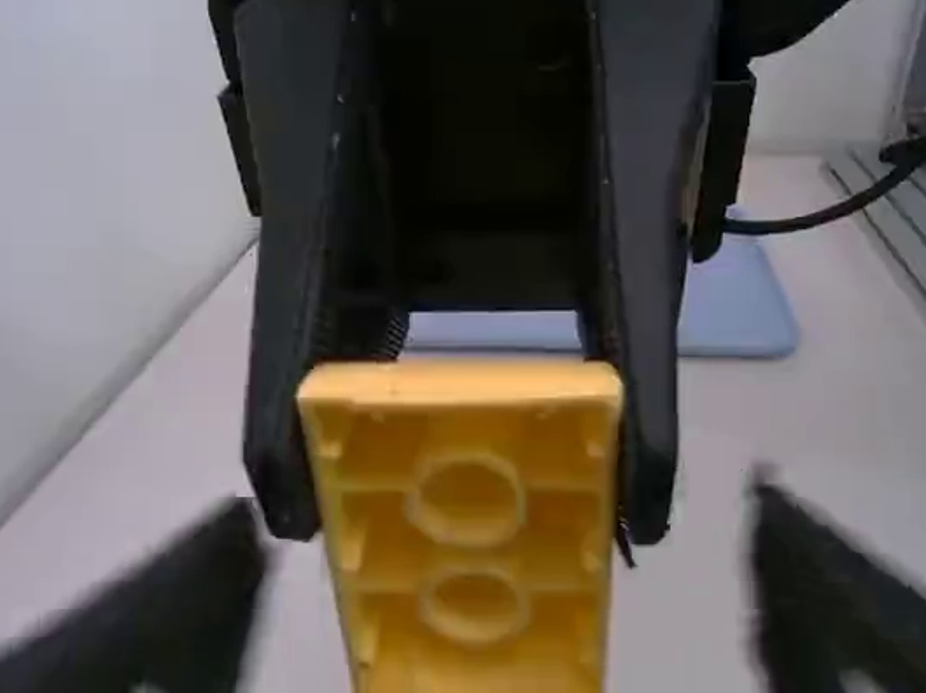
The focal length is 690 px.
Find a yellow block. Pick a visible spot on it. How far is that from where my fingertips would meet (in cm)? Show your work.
Where the fingertips would meet: pixel (506, 527), depth: about 9.5 cm
Yellow block: pixel (463, 541), depth: about 7.0 cm
Forward = object depth - fingertip depth = 7.0 - 9.5 = -2.5 cm
Right of the fingertips: about -0.5 cm
Down from the fingertips: about -0.8 cm
Straight-line distance = sqrt(forward^2 + right^2 + down^2) = sqrt((-2.5)^2 + (-0.5)^2 + (-0.8)^2) = 2.7 cm
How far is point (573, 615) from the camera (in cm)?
7.6
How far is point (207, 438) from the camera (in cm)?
51.4
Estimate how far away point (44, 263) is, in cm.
50.6
